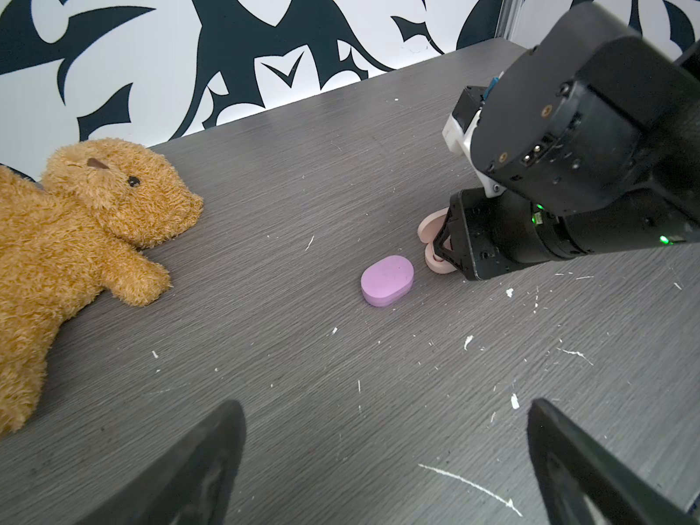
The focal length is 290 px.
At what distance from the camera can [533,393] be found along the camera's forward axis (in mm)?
252

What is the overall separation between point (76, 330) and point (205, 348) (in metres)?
0.146

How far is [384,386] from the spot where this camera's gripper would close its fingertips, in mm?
188

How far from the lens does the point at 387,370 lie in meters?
0.280

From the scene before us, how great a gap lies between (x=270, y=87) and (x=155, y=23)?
0.186 metres

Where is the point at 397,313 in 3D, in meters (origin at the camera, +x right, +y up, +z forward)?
(0.053, -0.050, 0.311)

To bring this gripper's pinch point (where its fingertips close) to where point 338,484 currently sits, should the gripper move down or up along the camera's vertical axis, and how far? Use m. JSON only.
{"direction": "down", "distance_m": 0.115}

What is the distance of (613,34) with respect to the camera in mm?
86

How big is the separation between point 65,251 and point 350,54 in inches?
22.82

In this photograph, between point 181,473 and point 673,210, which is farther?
point 673,210

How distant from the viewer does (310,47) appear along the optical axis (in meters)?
0.581

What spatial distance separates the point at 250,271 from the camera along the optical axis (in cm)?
36.4

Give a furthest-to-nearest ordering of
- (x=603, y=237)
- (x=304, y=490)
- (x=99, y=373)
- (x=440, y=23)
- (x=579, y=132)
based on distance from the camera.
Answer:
(x=440, y=23) > (x=99, y=373) > (x=304, y=490) > (x=603, y=237) > (x=579, y=132)

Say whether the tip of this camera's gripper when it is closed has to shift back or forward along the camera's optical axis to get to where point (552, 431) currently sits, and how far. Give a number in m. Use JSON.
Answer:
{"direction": "back", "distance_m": 0.020}

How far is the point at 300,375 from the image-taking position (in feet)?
0.949

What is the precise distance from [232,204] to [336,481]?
34.7 centimetres

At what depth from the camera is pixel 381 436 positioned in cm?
25.2

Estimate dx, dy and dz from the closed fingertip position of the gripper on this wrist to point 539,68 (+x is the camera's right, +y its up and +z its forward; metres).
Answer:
(0.068, 0.122, 0.015)

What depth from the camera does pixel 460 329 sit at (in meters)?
0.293

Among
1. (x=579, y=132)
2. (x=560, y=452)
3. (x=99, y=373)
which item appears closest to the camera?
(x=560, y=452)

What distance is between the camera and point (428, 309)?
12.15 inches

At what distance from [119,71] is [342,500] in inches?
24.67

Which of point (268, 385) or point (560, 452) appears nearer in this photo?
point (560, 452)

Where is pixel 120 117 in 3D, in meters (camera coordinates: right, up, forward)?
(-0.380, 0.228, 0.529)

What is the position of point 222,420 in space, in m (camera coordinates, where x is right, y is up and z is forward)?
(-0.036, -0.043, 0.092)

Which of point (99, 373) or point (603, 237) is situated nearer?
point (603, 237)

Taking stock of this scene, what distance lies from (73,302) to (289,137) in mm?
354
